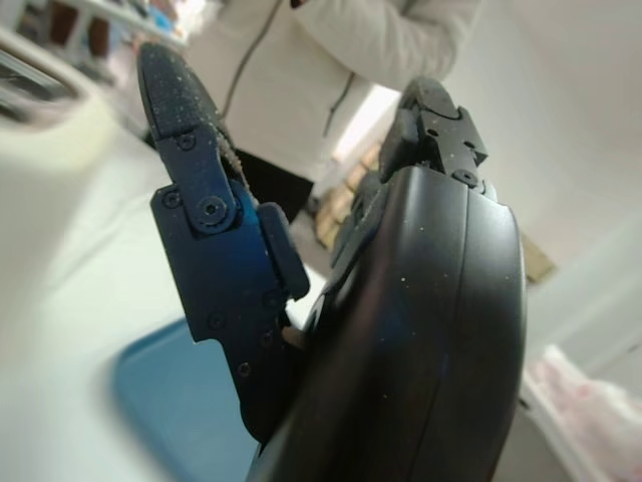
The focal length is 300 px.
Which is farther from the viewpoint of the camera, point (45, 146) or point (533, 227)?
point (533, 227)

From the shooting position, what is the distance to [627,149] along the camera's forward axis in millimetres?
2361

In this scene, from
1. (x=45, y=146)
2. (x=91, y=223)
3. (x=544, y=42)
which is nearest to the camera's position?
(x=45, y=146)

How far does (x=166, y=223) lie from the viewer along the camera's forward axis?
70mm

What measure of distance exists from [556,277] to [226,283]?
354.5 cm

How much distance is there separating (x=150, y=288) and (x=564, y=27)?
3.307m

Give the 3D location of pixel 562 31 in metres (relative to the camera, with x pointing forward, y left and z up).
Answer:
(2.271, -1.930, 1.590)

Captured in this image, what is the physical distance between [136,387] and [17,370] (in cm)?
7.6

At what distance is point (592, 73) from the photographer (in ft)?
7.494

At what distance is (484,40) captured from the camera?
2575 millimetres

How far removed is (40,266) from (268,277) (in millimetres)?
139

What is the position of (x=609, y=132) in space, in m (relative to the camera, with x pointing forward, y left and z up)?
(2.391, -2.408, 0.853)

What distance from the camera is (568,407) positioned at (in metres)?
0.813

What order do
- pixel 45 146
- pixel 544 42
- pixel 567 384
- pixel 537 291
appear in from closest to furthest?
pixel 45 146 < pixel 567 384 < pixel 544 42 < pixel 537 291

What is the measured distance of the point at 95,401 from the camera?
207mm

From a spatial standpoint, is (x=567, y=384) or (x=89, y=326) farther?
(x=567, y=384)

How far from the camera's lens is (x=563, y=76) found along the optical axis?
240.1 cm

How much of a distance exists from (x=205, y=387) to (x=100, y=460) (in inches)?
3.70

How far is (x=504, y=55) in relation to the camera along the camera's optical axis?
2.545 metres

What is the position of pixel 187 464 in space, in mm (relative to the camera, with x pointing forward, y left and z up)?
(214, 90, -162)

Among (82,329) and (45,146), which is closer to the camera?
(45,146)

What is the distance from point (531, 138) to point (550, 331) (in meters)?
1.778

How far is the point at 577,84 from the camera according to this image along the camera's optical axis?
237.4 cm
